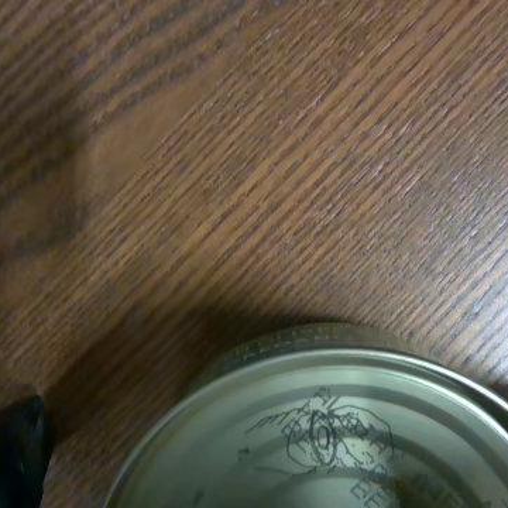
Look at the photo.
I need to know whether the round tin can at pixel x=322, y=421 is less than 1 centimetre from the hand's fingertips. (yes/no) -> No.
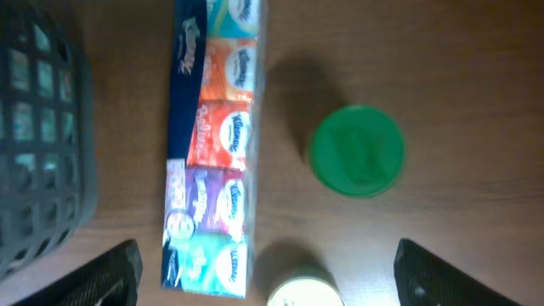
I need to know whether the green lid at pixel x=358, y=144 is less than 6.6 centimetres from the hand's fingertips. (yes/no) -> No.
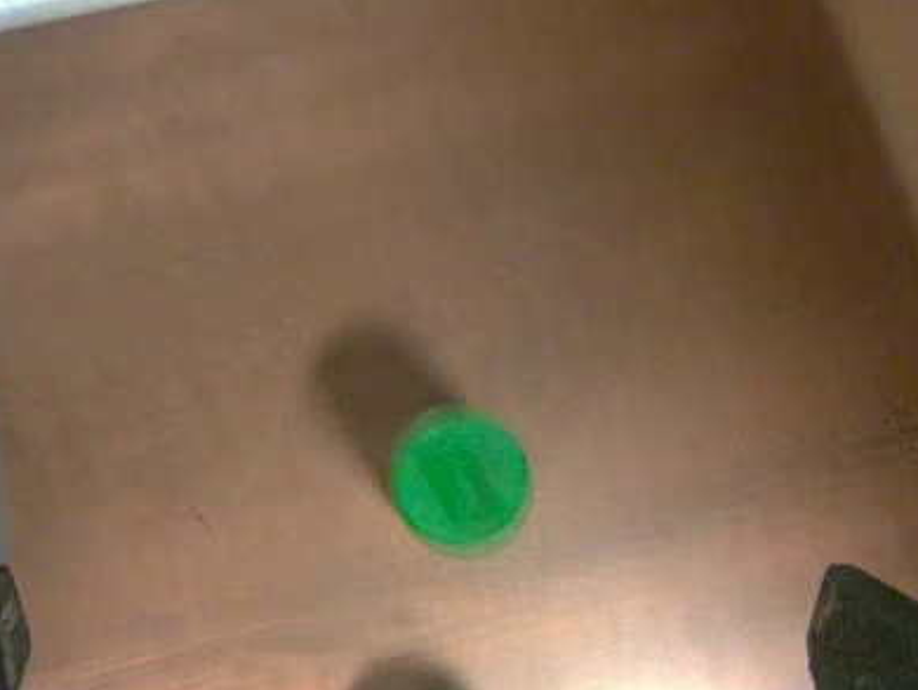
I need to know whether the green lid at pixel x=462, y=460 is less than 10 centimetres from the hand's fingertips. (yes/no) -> No.
